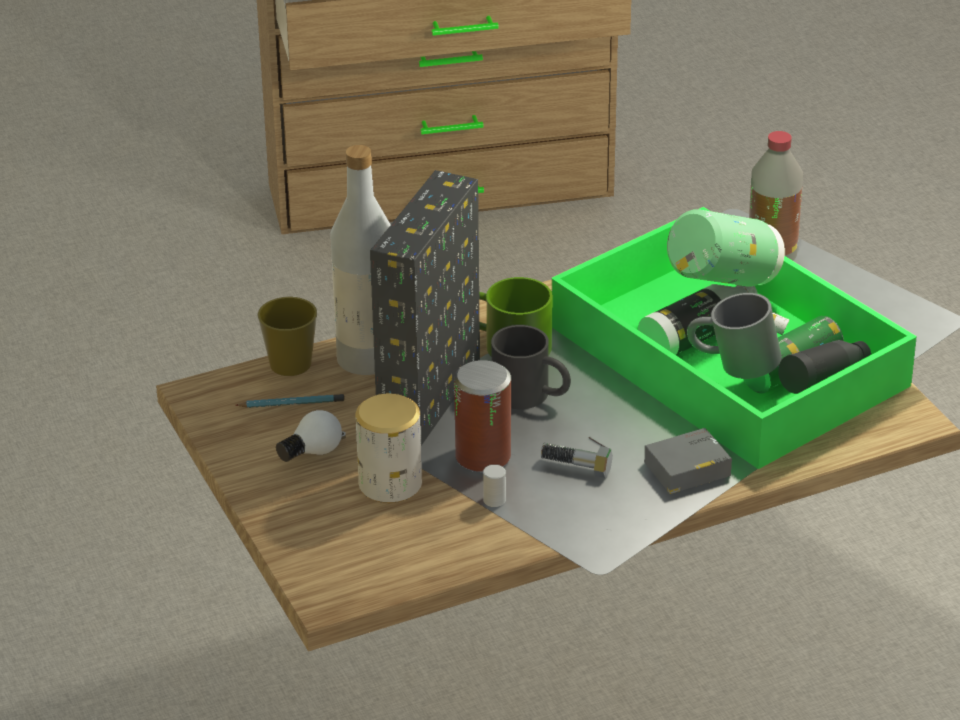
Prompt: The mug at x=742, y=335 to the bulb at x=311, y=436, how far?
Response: Approx. 0.52 m

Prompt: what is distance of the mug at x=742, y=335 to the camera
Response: Approx. 3.08 m

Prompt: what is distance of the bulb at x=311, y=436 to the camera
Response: Approx. 3.06 m

